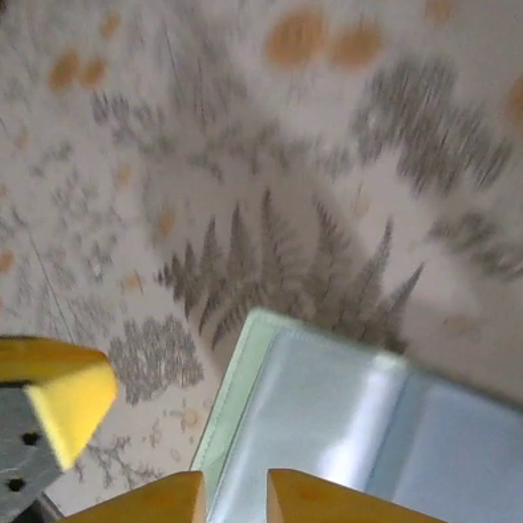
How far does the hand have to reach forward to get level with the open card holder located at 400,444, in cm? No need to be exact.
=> 10 centimeters
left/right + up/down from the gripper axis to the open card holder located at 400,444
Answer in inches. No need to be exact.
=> right 3 inches, down 3 inches
